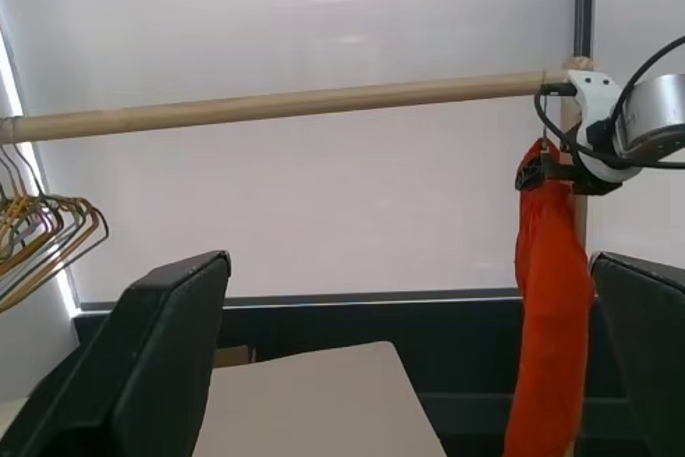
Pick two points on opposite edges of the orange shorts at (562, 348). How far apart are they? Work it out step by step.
True size: about 7.2 cm
Edges: (521, 344), (588, 351)
Size in the image = sqrt((588 - 521)^2 + (351 - 344)^2) = 67 px
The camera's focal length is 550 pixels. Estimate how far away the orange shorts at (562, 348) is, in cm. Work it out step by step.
Distance = focal length * true size / size in the image = 550 * 7.2 / 67 = 59.1 cm
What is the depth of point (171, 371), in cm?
7.6
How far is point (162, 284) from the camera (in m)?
0.08
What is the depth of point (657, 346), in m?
0.09
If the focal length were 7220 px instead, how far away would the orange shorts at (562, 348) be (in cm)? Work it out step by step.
Distance = focal length * true size / size in the image = 7220 * 7.2 / 67 = 775.9 cm
